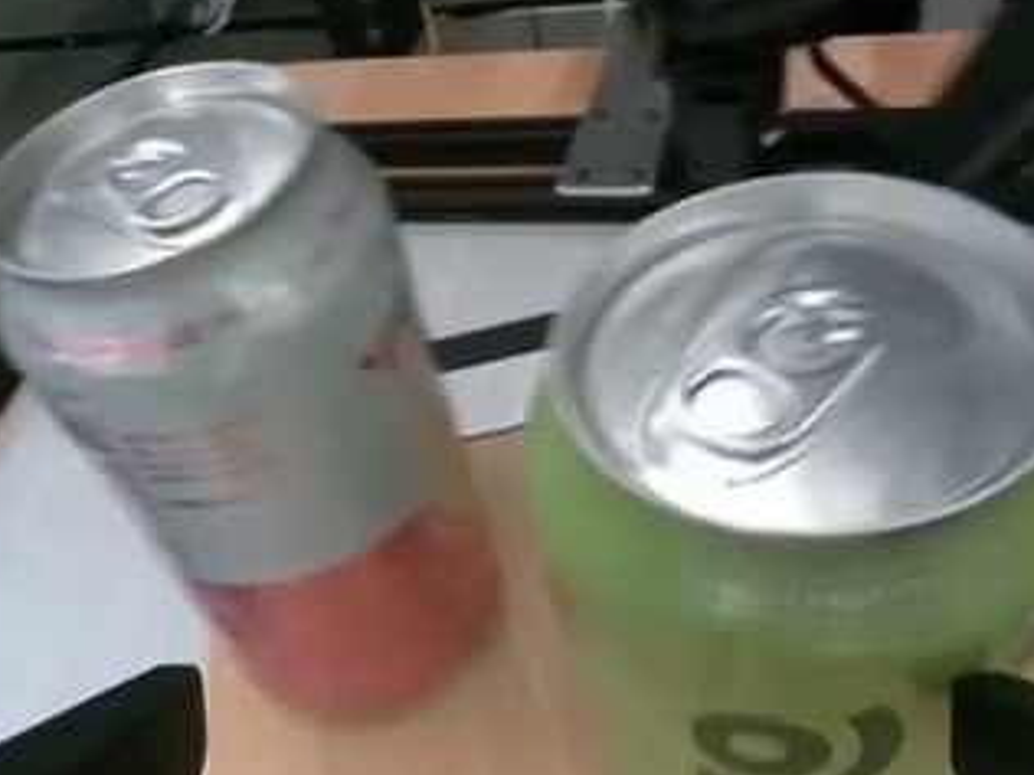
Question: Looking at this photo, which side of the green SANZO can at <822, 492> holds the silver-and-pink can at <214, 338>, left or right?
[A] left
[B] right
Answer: A

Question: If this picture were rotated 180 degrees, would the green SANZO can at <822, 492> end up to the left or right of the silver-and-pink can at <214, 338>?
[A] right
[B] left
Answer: B

